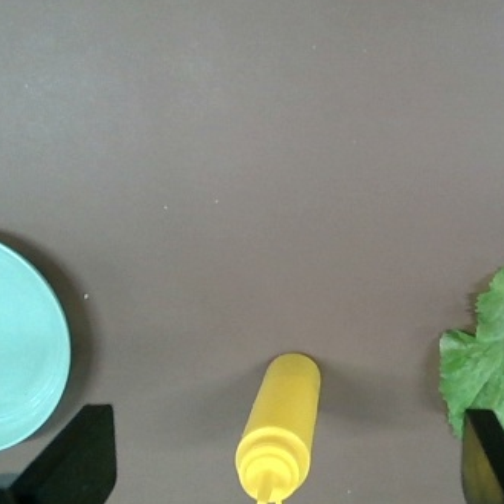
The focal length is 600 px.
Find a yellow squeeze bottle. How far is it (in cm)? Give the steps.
Position in the image: (273, 457)
Edges: (236, 458), (309, 463)
Size in the image = sqrt((309 - 236)^2 + (463 - 458)^2) = 73 px
True size ≈ 4.6 cm
Depth = focal length * true size / size in the image = 600 * 4.6 / 73 = 37.8 cm
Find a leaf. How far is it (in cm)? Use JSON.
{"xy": [501, 368], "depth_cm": 48.6}
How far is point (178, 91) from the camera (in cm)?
47.8
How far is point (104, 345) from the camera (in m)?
0.51
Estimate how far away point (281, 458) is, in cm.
36.1
